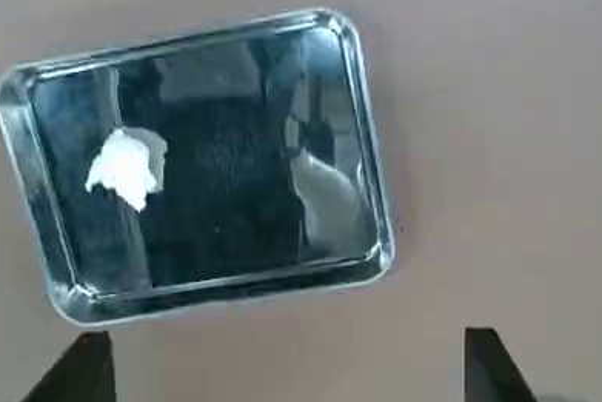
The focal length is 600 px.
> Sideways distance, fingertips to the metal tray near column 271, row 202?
I'd say 3.3 centimetres left.
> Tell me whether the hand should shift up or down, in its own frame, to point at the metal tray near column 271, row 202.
Go down.
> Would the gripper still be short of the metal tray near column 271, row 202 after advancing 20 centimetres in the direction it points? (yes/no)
Yes.
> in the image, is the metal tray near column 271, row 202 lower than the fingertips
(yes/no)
No.
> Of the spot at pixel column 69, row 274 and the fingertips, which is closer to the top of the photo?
The spot at pixel column 69, row 274 is closer to the top edge than the fingertips.
